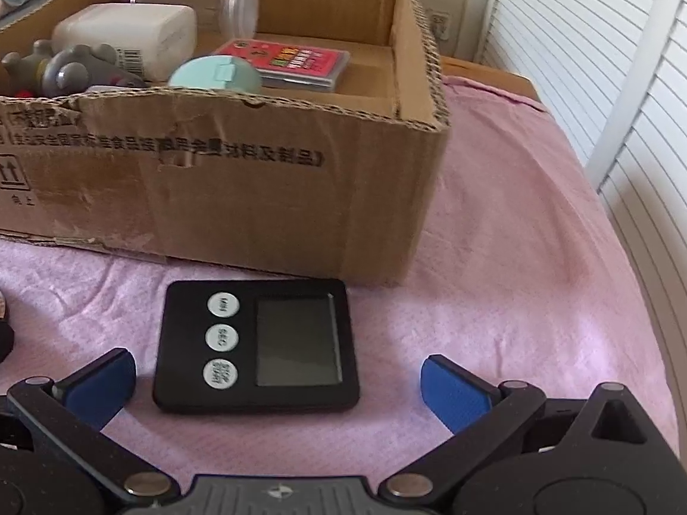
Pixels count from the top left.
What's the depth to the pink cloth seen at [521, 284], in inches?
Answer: 7.0 in
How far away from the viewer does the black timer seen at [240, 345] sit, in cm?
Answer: 15.1 cm
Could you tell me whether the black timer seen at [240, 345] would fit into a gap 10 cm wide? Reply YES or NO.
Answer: YES
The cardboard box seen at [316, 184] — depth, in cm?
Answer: 13.7 cm
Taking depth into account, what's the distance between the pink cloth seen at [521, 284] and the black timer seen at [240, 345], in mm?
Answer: 126 mm
